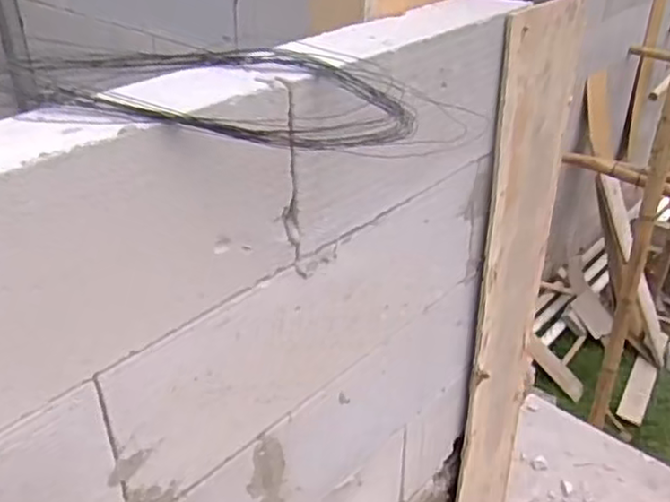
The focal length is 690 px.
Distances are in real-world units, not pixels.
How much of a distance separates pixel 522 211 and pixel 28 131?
743 mm

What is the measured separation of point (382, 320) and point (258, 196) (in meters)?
0.314

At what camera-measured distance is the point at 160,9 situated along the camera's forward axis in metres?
1.434

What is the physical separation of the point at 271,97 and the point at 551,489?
1.446 metres

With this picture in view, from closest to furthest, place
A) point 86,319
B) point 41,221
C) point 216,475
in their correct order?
point 41,221
point 86,319
point 216,475

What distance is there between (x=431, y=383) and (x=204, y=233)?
58.8 cm

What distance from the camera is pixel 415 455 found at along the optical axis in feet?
3.712

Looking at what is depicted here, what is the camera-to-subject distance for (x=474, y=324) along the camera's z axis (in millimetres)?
1108

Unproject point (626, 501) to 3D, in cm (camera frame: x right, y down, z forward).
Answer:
(71.1, 61.2, 166.1)

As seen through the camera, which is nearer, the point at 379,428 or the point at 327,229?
the point at 327,229

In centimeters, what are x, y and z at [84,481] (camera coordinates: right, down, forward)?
(-22.1, 20.4, 62.1)

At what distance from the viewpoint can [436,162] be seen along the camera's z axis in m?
0.840

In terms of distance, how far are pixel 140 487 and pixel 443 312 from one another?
20.41 inches

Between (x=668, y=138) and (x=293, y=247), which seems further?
(x=668, y=138)

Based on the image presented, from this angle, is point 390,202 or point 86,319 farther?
point 390,202

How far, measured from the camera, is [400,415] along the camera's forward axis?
105.5 centimetres

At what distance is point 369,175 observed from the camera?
75.9cm

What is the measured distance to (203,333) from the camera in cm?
66.7

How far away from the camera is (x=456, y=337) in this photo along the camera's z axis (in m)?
1.094

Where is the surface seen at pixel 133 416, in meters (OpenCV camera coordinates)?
(-0.183, 0.151, 0.638)

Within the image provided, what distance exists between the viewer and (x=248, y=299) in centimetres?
69.8

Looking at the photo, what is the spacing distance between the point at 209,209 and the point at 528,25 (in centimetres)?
50.2

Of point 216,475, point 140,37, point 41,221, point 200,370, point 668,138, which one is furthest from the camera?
point 668,138
